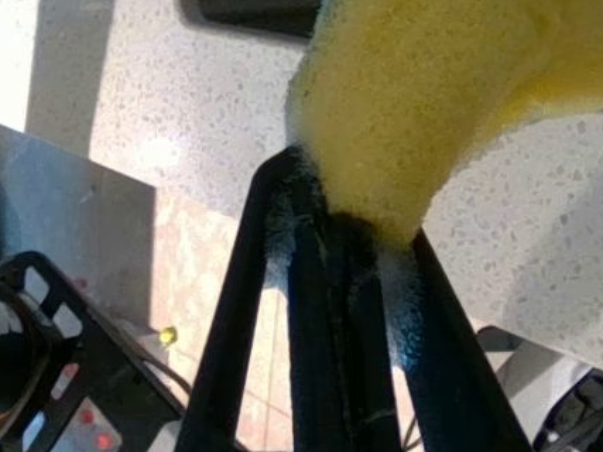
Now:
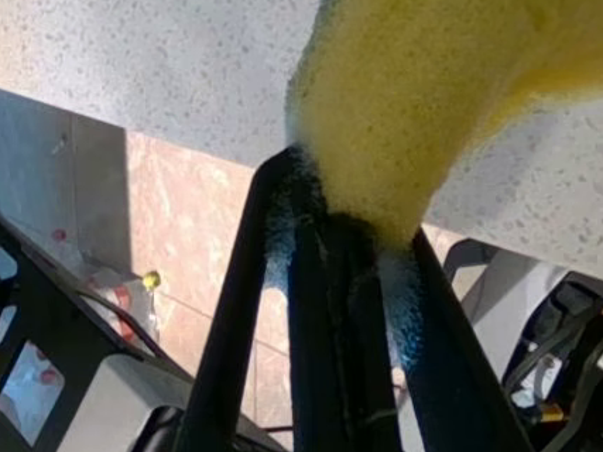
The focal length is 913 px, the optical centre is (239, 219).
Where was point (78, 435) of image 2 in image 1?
out of view
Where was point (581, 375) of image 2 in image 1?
out of view
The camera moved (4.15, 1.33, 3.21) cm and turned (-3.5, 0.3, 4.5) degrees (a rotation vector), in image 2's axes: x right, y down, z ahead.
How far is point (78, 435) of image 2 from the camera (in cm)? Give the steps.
In image 1: out of view, so can't triangulate
Depth ≈ 57.4 cm
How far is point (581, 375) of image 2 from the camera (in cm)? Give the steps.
In image 1: out of view, so can't triangulate
Depth ≈ 104.5 cm
